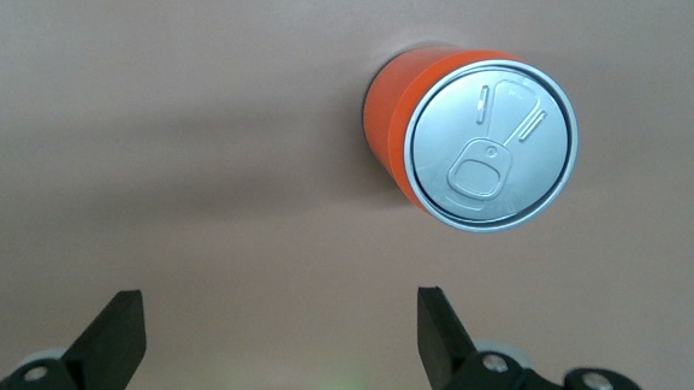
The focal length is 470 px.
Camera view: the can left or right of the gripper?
right

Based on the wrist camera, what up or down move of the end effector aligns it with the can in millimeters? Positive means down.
-24

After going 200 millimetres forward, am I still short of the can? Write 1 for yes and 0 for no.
1

